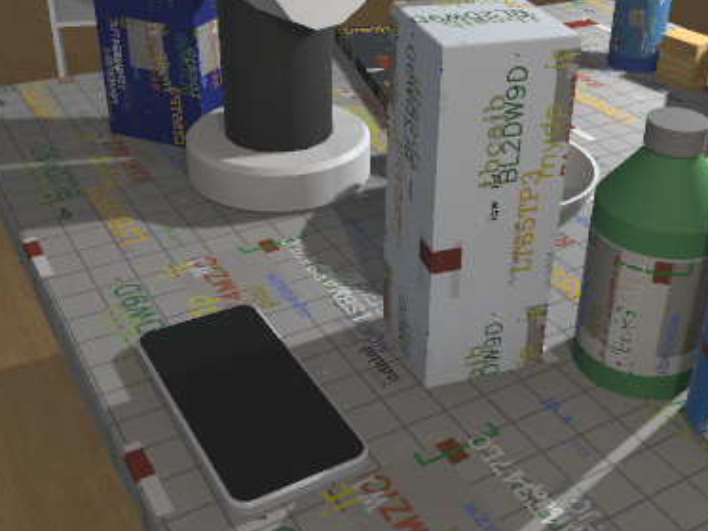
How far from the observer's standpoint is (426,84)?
0.413m

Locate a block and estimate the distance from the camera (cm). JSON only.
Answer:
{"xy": [686, 59], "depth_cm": 83.7}

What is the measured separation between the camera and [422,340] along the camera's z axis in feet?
1.566

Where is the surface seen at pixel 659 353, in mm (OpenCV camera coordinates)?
(154, 45, 461)

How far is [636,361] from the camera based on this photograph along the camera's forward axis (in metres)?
0.466

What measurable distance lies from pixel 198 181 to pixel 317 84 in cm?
10.7

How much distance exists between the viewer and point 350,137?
667 millimetres

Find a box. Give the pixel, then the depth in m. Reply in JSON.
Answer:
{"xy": [149, 23], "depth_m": 0.686}

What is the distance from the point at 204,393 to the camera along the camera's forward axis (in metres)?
0.473

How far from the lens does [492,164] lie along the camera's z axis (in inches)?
16.74

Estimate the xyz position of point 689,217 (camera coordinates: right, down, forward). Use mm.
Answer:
(158, -22, 425)

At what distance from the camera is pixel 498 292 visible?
0.467 metres

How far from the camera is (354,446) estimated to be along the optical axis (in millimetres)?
440
